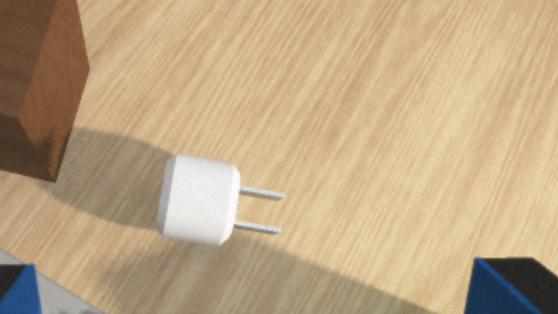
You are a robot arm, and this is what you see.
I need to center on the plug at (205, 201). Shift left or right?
Left.

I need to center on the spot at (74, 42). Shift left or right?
Left.

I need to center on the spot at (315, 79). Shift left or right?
Right.

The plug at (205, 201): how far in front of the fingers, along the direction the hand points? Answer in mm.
50 millimeters.

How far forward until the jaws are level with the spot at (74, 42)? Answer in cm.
6.8 centimeters.

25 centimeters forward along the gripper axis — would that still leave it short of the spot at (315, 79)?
No.

